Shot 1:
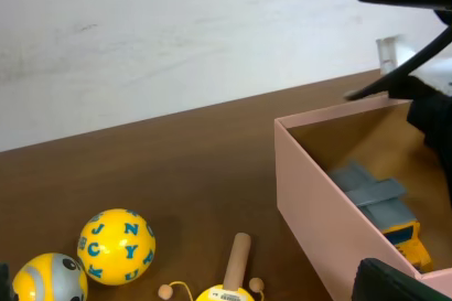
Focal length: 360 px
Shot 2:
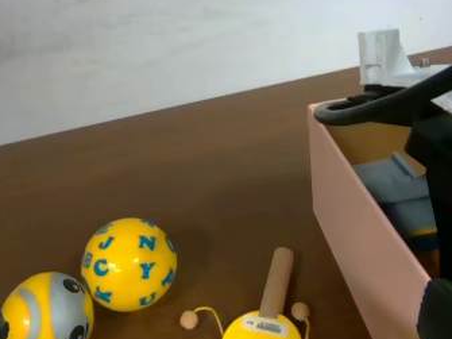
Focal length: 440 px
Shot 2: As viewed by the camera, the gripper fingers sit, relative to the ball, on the right.
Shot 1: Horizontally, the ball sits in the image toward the left.
